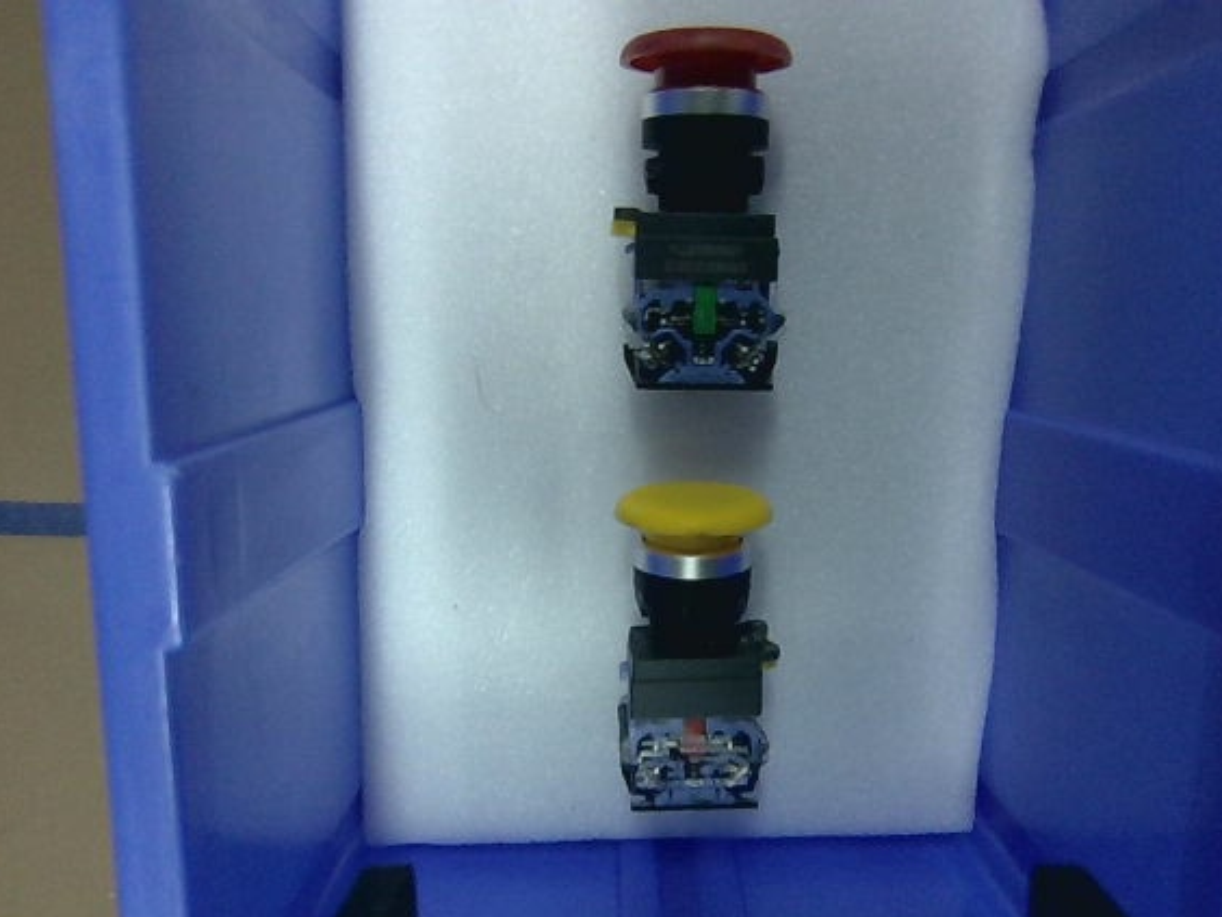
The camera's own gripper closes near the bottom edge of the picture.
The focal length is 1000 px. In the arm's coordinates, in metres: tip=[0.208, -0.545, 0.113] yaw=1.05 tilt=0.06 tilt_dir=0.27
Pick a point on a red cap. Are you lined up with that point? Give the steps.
Red cap: at (707, 55)
Going straight down, the gripper lands at: (693, 709)
Gap right in the picture ≈ 0.006 m
Gap up in the picture ≈ 0.146 m
Picture right, in the arm's axes = (cos(yaw), sin(yaw)) = (cos(1.05), sin(1.05)) = (0.498, 0.867)
Picture up, in the arm's axes = (-sin(yaw), cos(yaw)) = (-0.867, 0.498)
Move = gap right · picture right + gap up · picture up = 0.006 · (0.498, 0.867) + 0.146 · (-0.867, 0.498) = (-0.124, 0.078) m
New position = tip + move = (0.208, -0.545) + (-0.124, 0.078) = (0.084, -0.467) m
Length of the move = √((-0.124)² + 0.078²) = 0.146 m
Lined up (within 0.02 m)? 0.146 ≥ 0.02, so no
